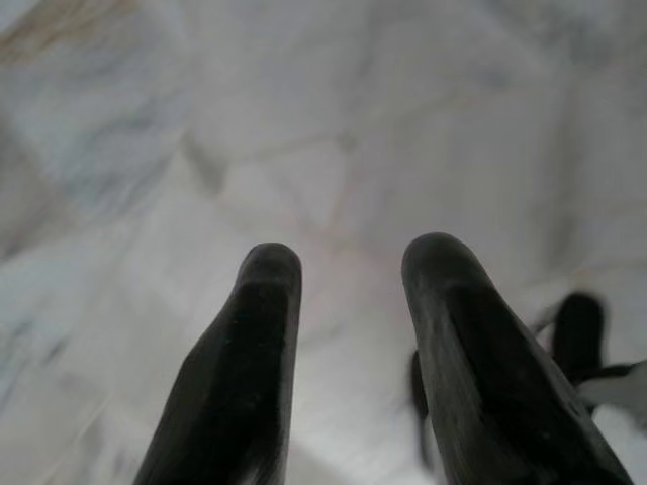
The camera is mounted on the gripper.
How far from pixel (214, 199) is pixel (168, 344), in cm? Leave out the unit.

24.3

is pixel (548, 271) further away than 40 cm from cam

Yes

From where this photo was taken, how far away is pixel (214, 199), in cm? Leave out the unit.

66.8

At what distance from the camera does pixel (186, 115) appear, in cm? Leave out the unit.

69.3

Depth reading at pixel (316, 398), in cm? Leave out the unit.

63.9

